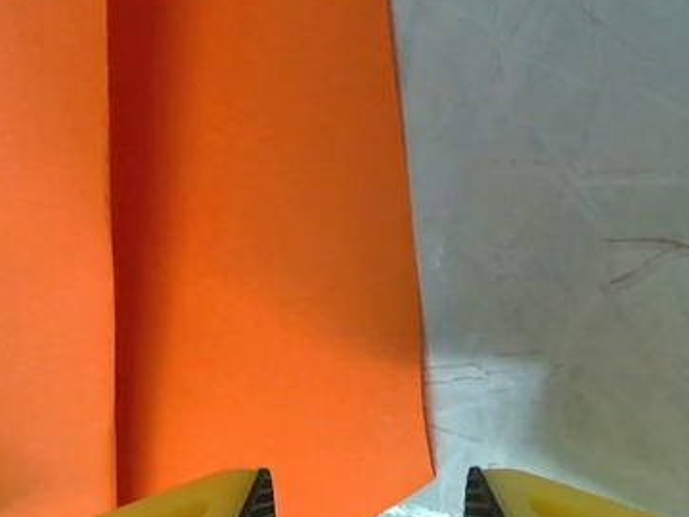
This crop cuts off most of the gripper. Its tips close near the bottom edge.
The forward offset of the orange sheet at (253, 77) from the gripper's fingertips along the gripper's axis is 2.9 centimetres.
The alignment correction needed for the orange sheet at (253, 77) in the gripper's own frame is 1.5 centimetres to the left and 4.6 centimetres up.
